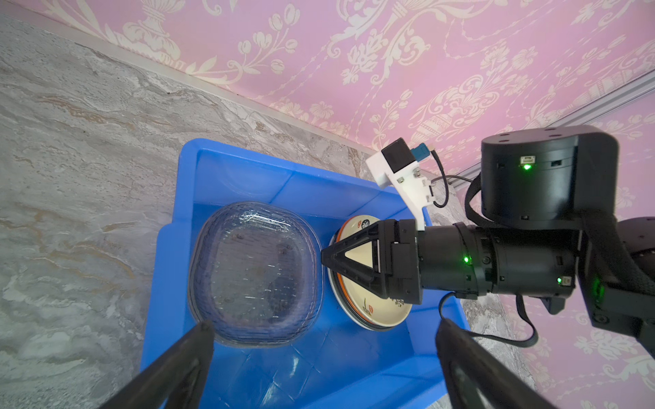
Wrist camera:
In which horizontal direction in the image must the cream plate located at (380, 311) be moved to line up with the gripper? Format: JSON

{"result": "left"}

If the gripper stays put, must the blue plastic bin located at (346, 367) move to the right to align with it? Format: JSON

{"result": false}

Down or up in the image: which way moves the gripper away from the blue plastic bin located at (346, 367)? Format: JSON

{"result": "up"}

